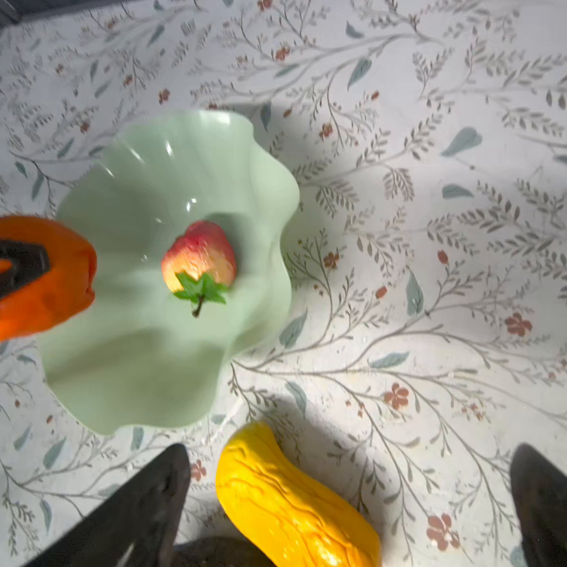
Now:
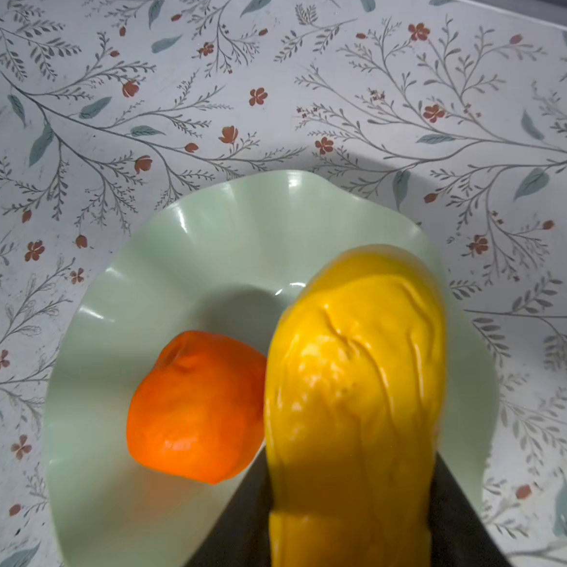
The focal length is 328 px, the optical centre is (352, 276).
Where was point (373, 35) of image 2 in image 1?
[234, 20]
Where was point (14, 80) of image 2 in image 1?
[17, 152]
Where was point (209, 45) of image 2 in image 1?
[130, 78]
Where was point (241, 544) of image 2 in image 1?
on the gripper
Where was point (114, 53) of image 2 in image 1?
[72, 108]
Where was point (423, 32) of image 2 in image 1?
[268, 1]
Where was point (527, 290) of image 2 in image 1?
[365, 148]
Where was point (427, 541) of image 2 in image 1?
moved
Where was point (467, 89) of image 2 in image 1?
[304, 26]
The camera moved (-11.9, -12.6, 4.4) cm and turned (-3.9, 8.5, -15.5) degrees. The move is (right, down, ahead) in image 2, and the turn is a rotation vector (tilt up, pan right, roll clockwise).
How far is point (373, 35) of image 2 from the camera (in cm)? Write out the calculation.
Match in image 1: (234, 20)
Lens distortion: small, but non-square pixels can throw off triangulation
Estimated depth ≈ 28.0 cm
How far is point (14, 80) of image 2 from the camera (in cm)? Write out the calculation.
Match in image 1: (17, 152)
Lens distortion: small, but non-square pixels can throw off triangulation
Estimated depth ≈ 30.0 cm
